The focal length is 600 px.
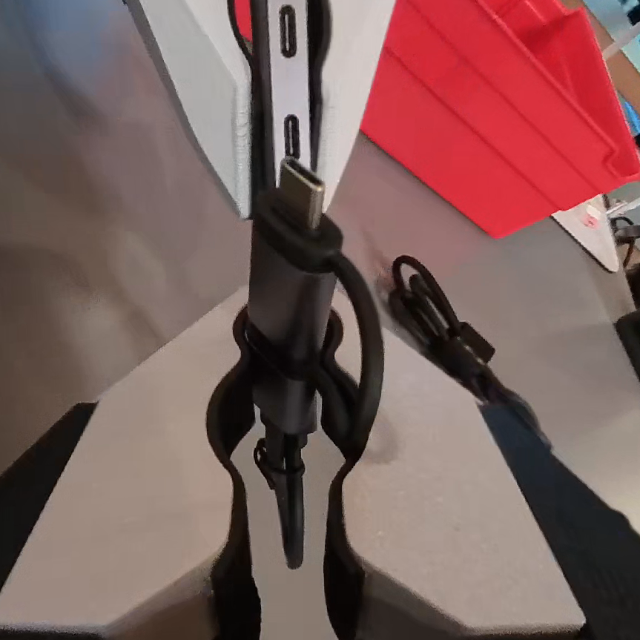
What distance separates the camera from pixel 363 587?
69 mm

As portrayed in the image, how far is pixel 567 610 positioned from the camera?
0.214ft

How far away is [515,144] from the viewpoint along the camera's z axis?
375 millimetres

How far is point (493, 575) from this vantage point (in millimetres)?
69

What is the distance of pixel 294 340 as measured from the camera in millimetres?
100

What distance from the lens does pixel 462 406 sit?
9.6 centimetres

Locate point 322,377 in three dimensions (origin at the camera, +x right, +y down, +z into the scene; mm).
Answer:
(0, 11, 106)

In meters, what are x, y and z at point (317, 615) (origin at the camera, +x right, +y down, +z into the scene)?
(-0.001, 0.107, 0.207)

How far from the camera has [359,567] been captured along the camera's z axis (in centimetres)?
6.9

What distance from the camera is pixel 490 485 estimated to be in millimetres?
81

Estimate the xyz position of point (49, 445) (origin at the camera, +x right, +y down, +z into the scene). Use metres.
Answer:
(-0.040, 0.019, 0.085)

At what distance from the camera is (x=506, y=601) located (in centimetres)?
6.6
